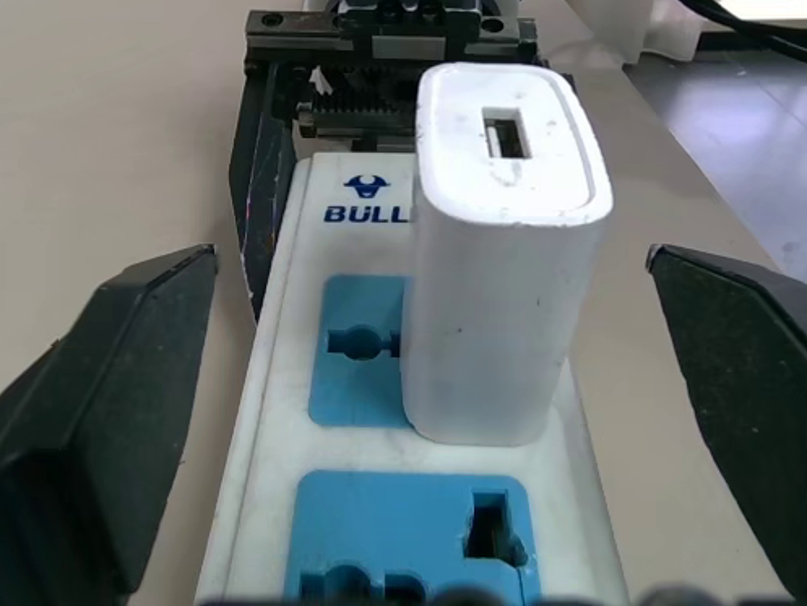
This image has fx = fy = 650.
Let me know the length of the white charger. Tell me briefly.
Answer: 61 millimetres or so.
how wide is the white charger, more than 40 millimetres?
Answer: no
